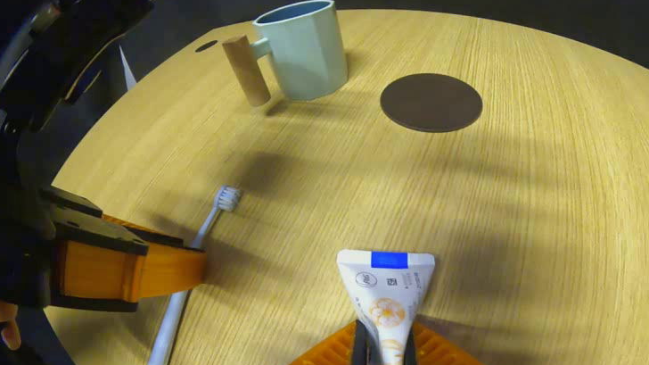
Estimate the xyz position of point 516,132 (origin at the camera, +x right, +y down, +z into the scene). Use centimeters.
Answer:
(15.3, -5.0, 19.0)

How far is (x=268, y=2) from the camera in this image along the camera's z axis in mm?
497

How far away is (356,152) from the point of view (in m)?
0.215

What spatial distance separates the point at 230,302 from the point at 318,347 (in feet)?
0.271

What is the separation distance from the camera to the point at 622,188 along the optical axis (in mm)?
131

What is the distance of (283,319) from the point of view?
5.90 inches

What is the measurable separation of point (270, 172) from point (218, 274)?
0.096 metres

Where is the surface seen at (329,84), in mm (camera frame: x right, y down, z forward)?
(1, -109, 265)

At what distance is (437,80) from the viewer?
25.0 centimetres

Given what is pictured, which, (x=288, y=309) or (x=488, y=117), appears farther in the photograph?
(x=488, y=117)

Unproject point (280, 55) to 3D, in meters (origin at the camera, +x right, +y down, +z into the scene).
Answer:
(-0.045, -0.130, 0.235)

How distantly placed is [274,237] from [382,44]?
30.3 cm

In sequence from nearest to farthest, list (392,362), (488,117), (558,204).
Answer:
(392,362)
(558,204)
(488,117)

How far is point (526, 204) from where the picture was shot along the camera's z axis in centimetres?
15.2

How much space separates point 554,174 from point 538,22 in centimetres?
37.8

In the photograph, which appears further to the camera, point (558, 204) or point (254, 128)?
point (254, 128)

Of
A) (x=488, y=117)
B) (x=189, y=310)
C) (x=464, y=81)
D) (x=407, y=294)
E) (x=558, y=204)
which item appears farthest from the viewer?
(x=464, y=81)

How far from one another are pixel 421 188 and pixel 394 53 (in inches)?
8.68

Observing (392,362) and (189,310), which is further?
(189,310)

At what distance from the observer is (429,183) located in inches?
7.15

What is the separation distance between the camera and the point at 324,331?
14.0 centimetres

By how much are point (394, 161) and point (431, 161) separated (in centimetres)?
2.7

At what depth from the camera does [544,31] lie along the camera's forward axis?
1.003ft
